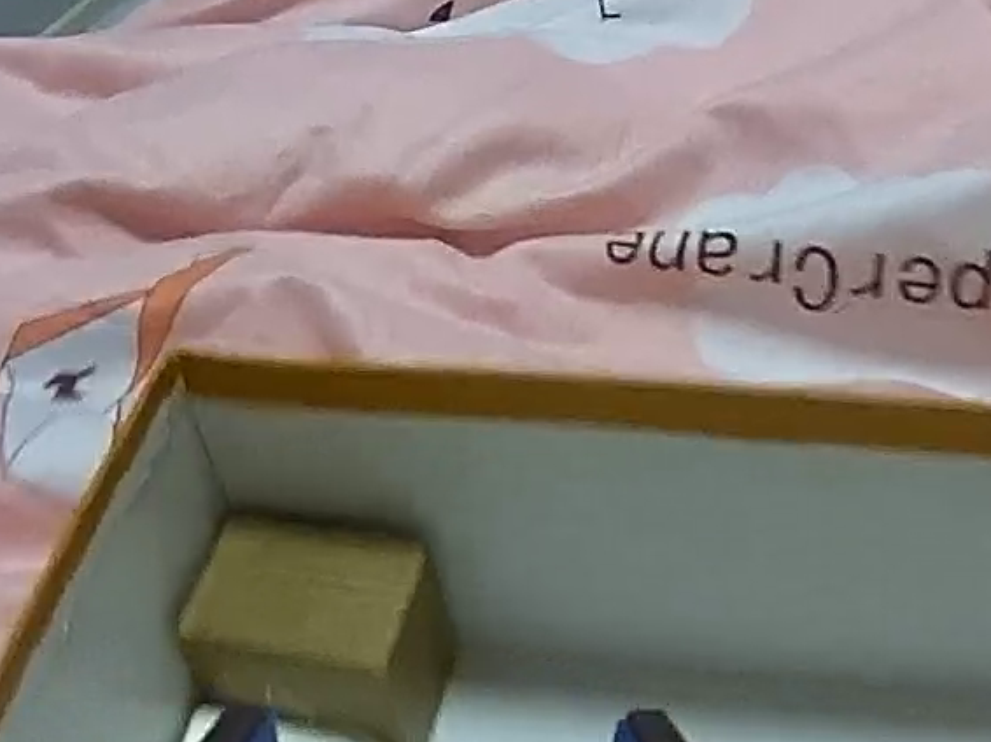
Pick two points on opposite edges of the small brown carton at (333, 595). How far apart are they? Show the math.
Physical size: about 5.6 cm
Edge pixels: (288, 722), (359, 525)
Size in the image = sqrt((359 - 288)^2 + (722 - 525)^2) = 209 px
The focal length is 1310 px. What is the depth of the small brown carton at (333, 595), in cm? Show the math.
Depth = focal length * physical size / size in the image = 1310 * 5.6 / 209 = 35.1 cm
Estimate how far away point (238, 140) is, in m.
0.490
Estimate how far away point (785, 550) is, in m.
0.323
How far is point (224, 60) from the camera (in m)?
0.531
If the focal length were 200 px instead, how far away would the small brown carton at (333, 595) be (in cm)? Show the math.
Depth = focal length * physical size / size in the image = 200 * 5.6 / 209 = 5.4 cm
